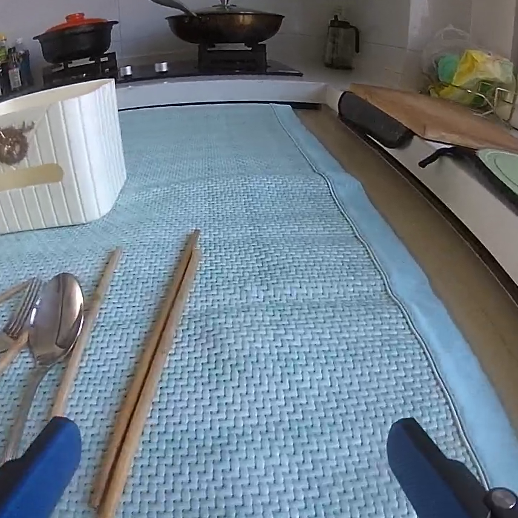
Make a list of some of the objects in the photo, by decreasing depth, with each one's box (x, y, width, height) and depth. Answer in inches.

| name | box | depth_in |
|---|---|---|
| glass kettle | [324, 15, 35, 55] | 37.1 |
| black pot | [34, 15, 84, 49] | 29.7 |
| silver spoon | [2, 273, 82, 189] | 8.3 |
| wooden chopstick | [47, 248, 76, 172] | 7.3 |
| wooden chopstick | [90, 231, 110, 277] | 6.6 |

